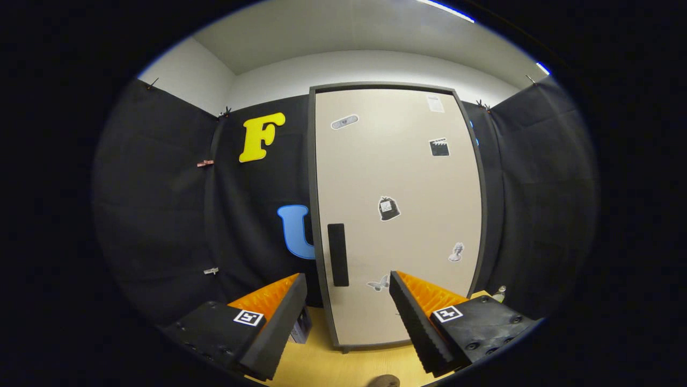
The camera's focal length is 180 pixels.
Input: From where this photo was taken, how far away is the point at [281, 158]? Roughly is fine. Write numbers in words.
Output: Seventy-eight centimetres
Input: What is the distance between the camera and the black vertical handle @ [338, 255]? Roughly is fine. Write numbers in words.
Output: Thirty-one centimetres
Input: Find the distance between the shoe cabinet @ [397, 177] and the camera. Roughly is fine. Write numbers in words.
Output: Thirty-one centimetres
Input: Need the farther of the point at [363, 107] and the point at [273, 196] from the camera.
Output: The point at [273, 196]
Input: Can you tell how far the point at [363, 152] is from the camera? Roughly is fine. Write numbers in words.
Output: Thirty-one centimetres
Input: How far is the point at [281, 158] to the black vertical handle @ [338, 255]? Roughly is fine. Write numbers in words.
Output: Sixty-six centimetres
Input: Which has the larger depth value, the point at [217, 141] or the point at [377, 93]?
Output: The point at [217, 141]
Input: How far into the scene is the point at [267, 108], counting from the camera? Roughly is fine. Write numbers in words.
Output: Seventy-eight centimetres
